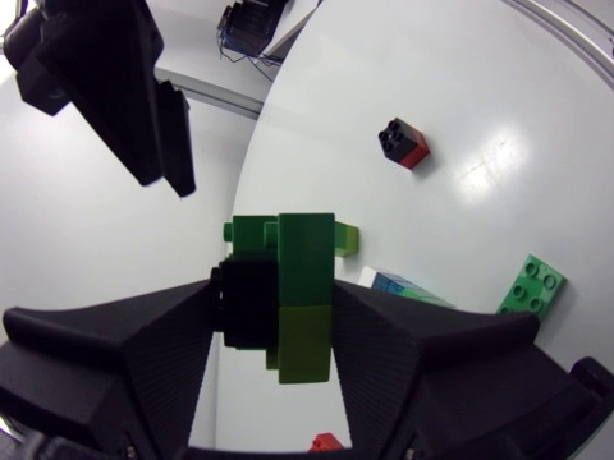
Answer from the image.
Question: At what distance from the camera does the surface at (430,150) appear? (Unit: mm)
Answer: About 268 millimeters

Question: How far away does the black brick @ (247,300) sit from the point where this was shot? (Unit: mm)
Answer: About 97 millimeters

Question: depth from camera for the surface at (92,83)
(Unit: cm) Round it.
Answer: About 8 centimeters

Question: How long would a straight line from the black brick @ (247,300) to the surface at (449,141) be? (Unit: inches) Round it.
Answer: About 10 inches

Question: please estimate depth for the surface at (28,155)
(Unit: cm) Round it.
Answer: About 60 centimeters

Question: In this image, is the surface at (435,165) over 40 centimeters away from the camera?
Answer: No

